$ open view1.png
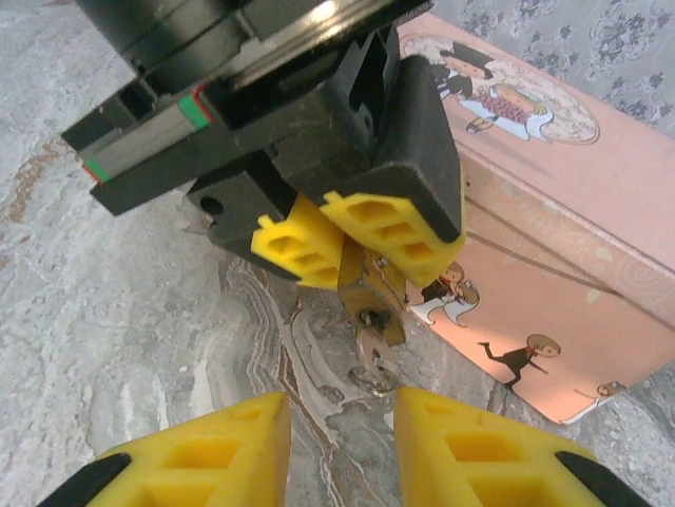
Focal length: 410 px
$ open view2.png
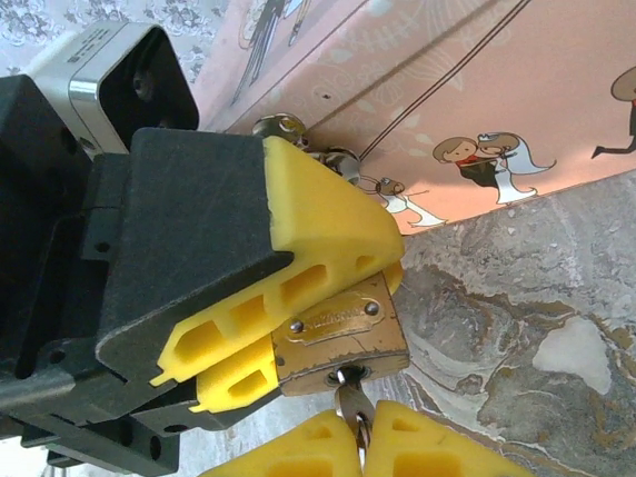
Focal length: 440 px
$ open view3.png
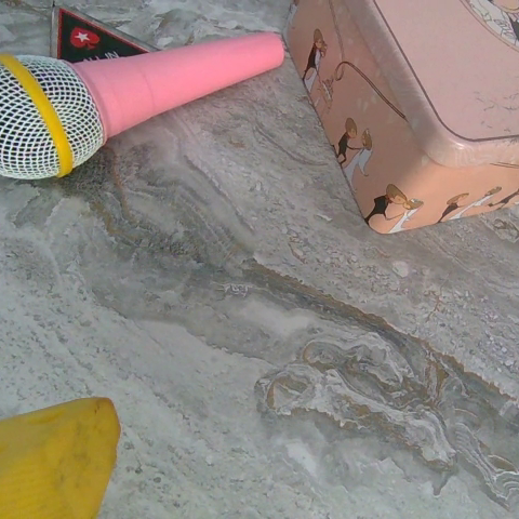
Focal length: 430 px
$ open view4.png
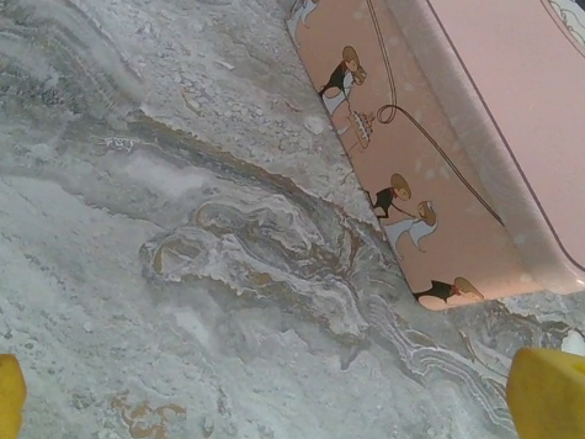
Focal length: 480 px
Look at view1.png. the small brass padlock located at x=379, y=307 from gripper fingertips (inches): 1.1
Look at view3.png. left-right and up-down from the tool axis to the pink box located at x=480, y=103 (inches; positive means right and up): +2.9, +2.0
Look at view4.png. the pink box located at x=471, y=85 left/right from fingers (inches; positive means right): +2.9
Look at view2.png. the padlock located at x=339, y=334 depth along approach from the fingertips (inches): 0.3
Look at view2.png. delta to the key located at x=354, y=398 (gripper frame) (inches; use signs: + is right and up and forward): -0.1, +0.4, +0.0
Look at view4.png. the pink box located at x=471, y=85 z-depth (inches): 6.5
